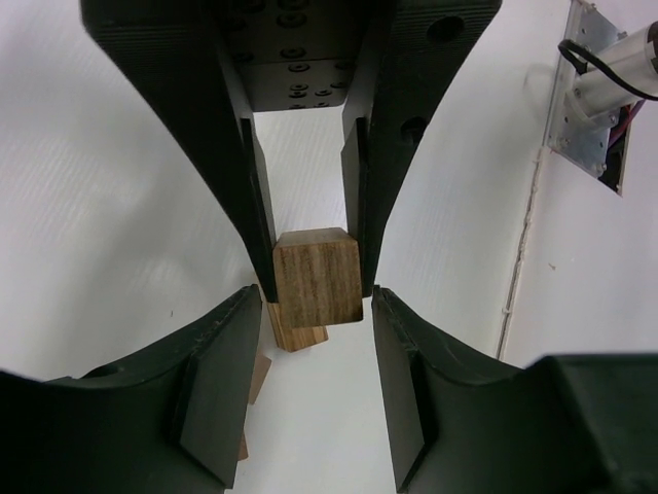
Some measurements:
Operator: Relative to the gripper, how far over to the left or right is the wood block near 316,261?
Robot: 0.1 cm right
